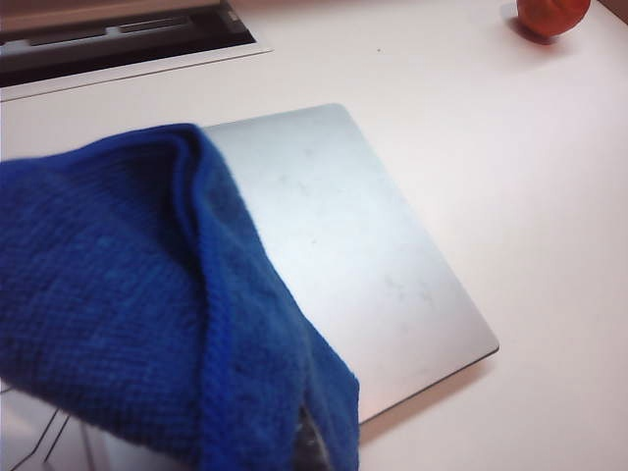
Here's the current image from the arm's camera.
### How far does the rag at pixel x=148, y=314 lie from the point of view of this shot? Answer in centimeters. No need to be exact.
approximately 10 cm

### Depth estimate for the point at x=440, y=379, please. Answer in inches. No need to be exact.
approximately 11 in

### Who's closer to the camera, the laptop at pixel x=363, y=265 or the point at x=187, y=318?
the point at x=187, y=318

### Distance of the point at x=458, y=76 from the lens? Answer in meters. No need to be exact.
approximately 0.47 m

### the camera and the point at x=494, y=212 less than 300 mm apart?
no

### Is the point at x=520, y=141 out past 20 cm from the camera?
yes

